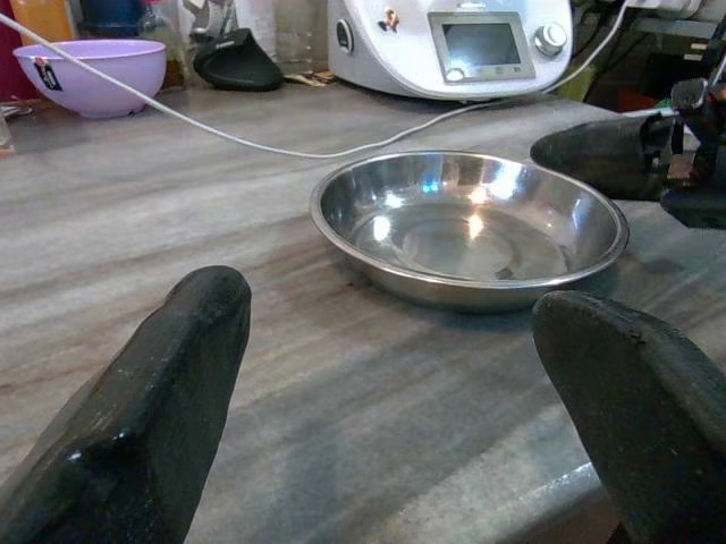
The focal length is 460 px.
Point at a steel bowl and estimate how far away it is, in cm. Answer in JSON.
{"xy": [455, 231], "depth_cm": 26.6}
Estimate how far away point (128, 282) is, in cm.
22.2
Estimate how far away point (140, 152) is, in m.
0.386
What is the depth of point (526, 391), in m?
0.166
